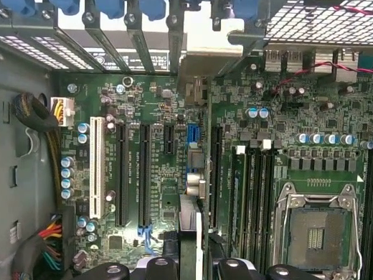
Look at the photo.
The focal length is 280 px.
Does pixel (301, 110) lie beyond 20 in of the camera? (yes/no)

no

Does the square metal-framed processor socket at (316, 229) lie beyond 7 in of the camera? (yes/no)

yes

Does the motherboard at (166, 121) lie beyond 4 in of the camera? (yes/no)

yes

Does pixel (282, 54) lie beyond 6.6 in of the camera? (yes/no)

yes

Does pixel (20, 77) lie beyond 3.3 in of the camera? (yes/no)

yes

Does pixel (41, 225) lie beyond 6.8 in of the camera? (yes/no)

yes

